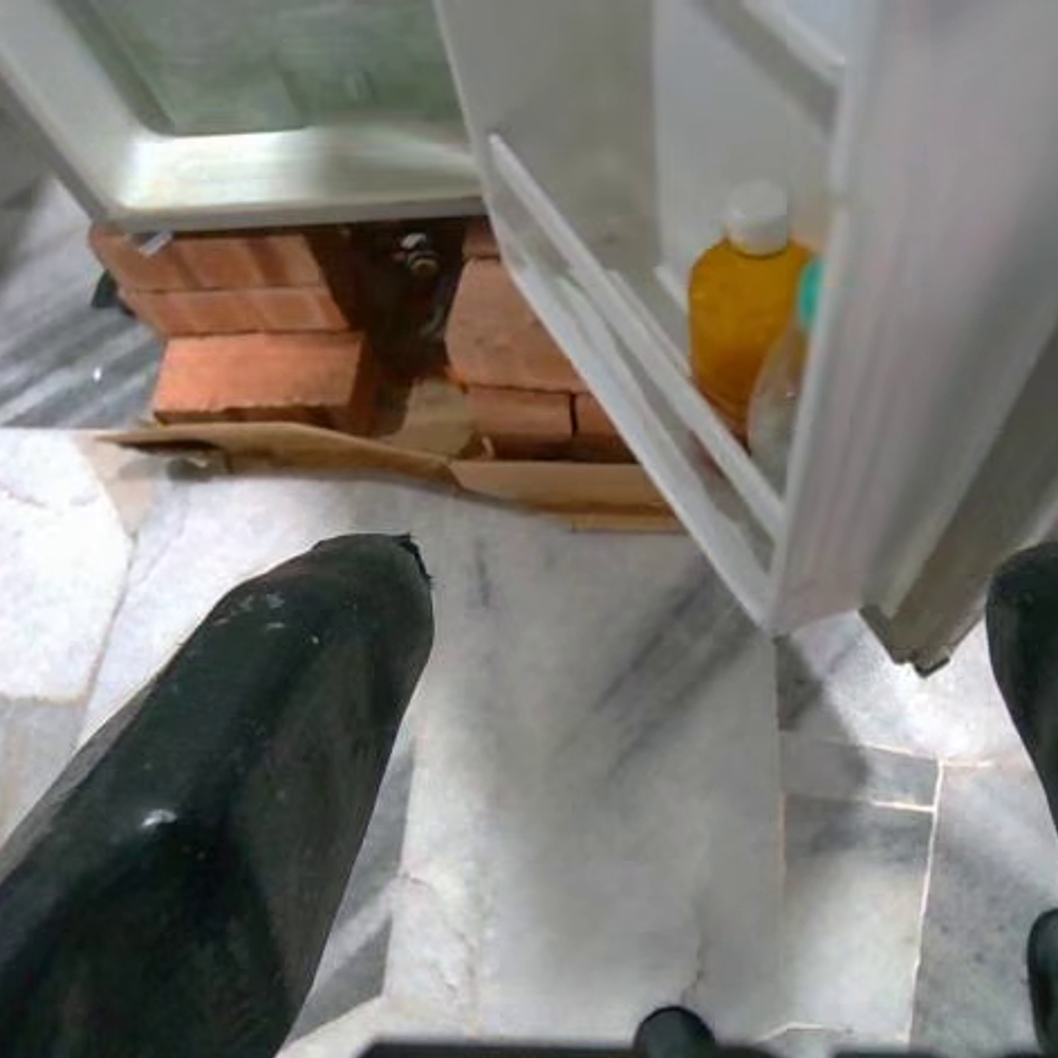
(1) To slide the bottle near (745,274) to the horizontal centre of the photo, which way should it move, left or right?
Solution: left
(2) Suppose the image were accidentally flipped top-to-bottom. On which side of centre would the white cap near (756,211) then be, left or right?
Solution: right
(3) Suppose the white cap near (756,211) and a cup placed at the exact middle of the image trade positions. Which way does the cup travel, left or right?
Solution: right
